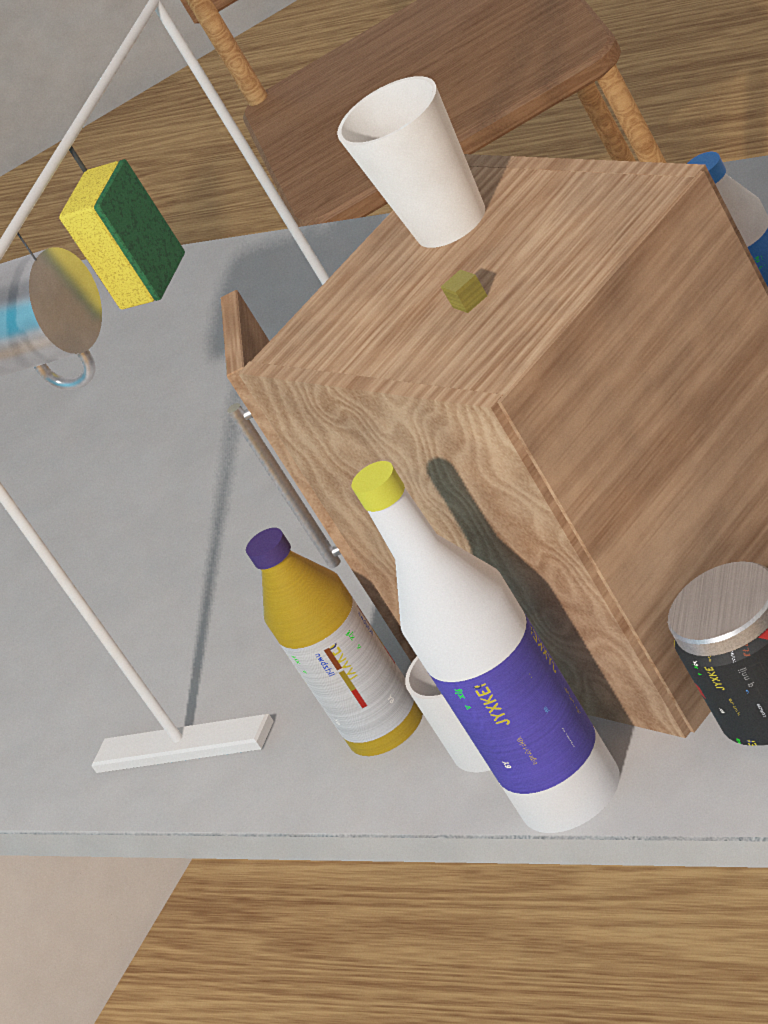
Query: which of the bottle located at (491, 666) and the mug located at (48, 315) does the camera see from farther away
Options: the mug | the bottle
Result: the mug
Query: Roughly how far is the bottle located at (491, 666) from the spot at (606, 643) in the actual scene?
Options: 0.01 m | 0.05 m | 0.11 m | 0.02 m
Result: 0.11 m
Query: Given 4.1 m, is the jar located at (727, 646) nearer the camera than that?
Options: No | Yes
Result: Yes
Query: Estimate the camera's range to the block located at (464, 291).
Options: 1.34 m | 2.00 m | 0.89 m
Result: 2.00 m
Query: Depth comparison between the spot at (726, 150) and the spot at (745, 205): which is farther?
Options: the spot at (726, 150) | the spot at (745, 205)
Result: the spot at (726, 150)
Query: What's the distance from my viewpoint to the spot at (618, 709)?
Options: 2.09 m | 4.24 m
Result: 2.09 m
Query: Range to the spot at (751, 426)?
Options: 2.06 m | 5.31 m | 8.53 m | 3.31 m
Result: 2.06 m
